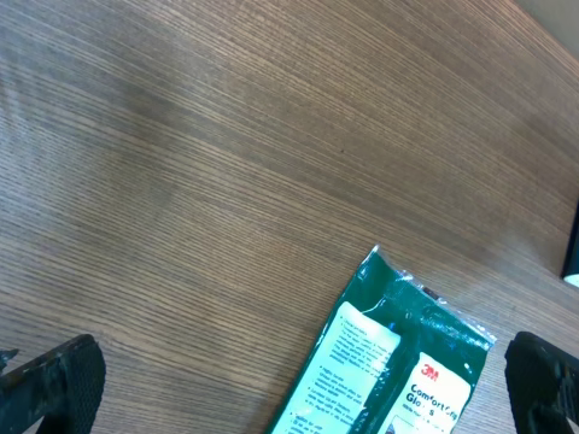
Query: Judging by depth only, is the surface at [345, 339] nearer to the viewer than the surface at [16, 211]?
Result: Nope
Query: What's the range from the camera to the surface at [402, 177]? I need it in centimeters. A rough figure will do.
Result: 30 cm
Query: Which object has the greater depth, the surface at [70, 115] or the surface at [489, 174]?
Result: The surface at [489, 174]
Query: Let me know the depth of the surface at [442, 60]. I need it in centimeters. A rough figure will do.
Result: 31 cm
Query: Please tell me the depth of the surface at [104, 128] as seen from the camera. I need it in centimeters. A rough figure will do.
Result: 23 cm
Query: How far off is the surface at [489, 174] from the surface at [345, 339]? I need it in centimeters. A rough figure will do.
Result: 19 cm
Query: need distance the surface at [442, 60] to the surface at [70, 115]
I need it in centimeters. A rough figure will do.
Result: 27 cm
